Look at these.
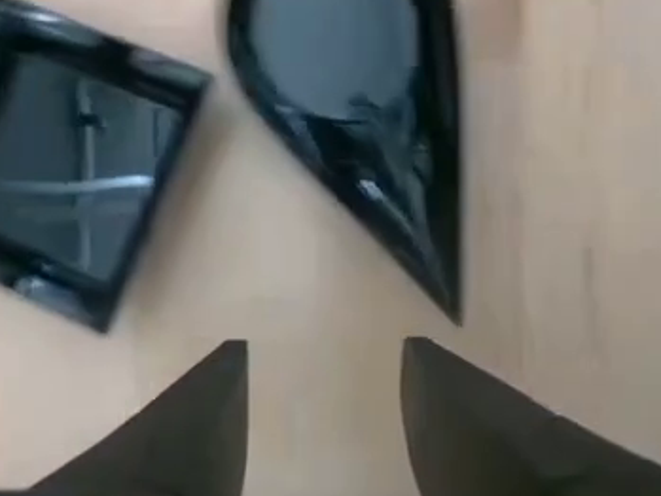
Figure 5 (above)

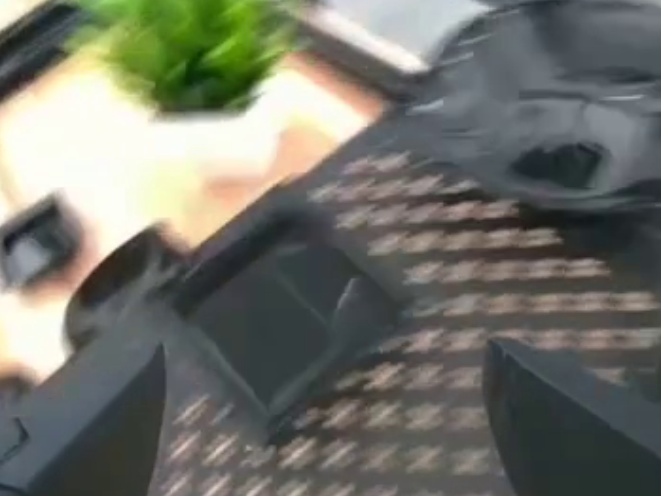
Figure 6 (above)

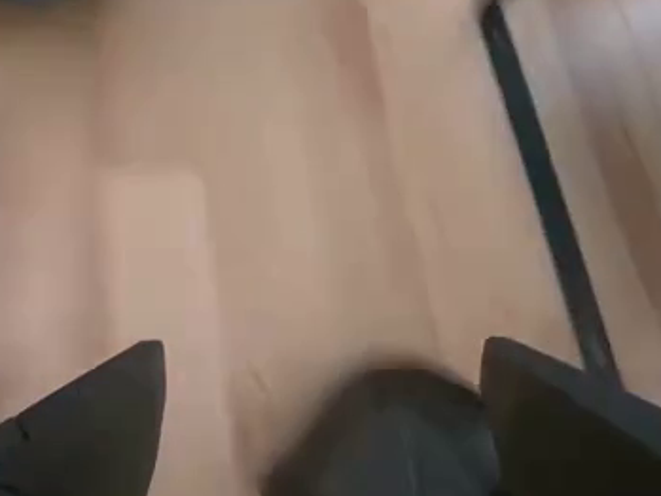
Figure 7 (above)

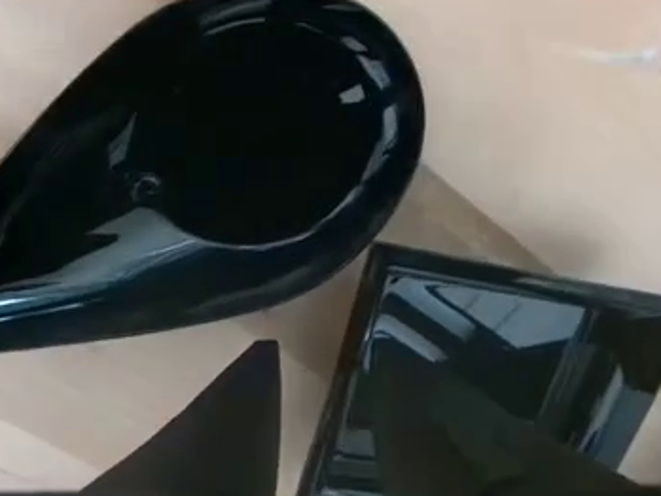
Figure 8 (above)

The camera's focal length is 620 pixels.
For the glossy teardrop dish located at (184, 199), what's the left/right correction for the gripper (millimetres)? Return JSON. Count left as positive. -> {"left_mm": 24}
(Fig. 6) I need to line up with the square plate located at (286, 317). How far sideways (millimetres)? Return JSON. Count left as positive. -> {"left_mm": 6}
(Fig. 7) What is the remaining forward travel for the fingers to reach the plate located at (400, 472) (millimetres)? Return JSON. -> {"value_mm": 82}
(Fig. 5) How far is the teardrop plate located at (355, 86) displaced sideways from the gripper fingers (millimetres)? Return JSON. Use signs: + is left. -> {"left_mm": -7}
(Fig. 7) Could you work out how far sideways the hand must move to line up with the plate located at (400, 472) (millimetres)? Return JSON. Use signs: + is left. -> {"left_mm": -35}
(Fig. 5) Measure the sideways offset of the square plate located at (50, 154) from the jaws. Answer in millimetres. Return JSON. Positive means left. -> {"left_mm": 64}
